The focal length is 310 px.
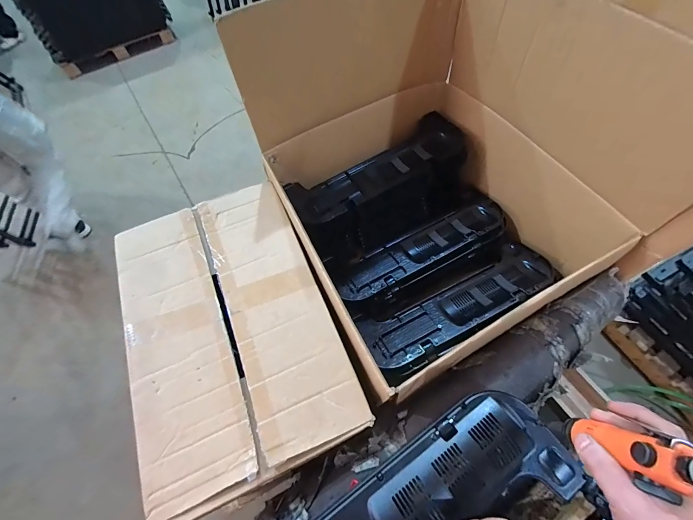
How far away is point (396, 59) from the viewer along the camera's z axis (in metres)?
0.712

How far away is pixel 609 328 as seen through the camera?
132.4 cm

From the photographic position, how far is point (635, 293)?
1.208 metres

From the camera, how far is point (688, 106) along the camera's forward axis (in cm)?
43.9

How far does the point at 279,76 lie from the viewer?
60.2 centimetres

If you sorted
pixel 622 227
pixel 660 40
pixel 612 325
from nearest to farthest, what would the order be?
pixel 660 40 → pixel 622 227 → pixel 612 325

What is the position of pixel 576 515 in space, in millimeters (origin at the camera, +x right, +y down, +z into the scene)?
(332, 369, 455)

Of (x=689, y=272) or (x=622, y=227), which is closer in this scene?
(x=622, y=227)

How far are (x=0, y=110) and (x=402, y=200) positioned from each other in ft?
5.262

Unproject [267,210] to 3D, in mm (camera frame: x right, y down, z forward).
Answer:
(-168, -105, 666)

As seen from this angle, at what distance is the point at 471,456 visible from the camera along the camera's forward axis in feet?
1.463

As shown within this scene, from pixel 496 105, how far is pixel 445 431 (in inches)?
26.85

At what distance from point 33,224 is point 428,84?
199.4cm

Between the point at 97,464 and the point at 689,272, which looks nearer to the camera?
the point at 689,272

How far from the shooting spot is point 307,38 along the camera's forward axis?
0.588 metres

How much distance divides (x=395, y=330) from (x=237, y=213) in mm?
425

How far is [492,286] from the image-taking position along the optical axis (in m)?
0.722

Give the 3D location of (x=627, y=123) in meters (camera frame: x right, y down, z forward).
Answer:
(0.467, -0.226, 0.523)

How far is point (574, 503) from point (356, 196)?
0.667 meters

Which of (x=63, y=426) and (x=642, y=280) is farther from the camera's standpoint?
(x=63, y=426)

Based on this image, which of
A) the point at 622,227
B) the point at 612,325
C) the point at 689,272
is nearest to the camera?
the point at 622,227

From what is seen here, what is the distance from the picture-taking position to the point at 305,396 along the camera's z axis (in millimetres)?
499

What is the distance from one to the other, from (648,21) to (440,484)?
2.305 ft
